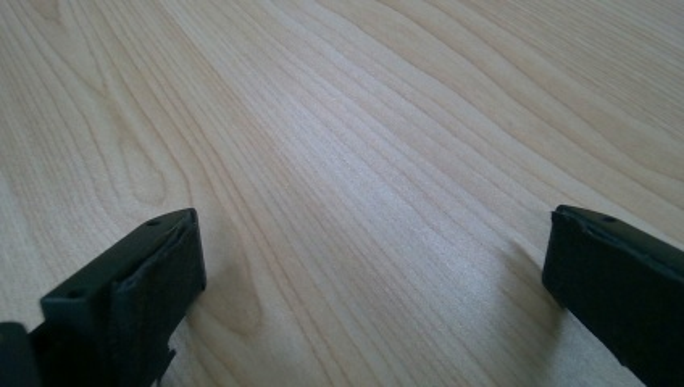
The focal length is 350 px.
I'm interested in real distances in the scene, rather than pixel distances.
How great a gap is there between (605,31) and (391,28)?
87 mm

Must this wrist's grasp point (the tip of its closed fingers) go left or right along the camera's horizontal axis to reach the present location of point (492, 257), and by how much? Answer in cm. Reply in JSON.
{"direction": "right", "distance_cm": 3.4}

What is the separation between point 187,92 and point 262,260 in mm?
70

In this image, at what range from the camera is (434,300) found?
0.093m

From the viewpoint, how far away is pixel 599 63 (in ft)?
0.437

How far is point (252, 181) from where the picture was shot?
0.359 feet

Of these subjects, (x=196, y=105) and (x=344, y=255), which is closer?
(x=344, y=255)

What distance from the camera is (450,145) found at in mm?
116

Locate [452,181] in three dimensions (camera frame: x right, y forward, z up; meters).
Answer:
(0.035, 0.110, 0.004)

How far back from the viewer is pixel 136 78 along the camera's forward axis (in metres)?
0.130

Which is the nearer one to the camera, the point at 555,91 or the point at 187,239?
the point at 187,239

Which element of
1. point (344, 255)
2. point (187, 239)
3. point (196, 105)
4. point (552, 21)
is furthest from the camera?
point (552, 21)

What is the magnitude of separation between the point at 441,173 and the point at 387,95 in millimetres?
35

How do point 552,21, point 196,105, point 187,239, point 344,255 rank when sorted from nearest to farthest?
1. point 187,239
2. point 344,255
3. point 196,105
4. point 552,21

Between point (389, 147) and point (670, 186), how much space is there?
88mm

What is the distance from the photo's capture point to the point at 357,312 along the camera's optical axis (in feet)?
0.301

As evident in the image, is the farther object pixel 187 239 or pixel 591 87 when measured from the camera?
pixel 591 87

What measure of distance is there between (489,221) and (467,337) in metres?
0.034

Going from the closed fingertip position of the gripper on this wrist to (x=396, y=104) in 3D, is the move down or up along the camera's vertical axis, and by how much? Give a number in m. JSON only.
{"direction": "up", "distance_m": 0.038}

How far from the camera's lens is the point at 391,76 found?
13.0 cm

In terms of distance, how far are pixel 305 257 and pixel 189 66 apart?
0.088m

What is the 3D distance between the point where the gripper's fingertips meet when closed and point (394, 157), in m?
0.020

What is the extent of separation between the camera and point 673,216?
0.104 metres

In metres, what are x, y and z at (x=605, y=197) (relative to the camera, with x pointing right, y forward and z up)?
(0.081, 0.107, -0.001)

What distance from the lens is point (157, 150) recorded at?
11.5 centimetres

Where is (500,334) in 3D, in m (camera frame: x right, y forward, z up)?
(0.041, 0.089, -0.036)

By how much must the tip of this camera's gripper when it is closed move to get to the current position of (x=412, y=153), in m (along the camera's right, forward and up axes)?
(0.014, 0.002, 0.019)
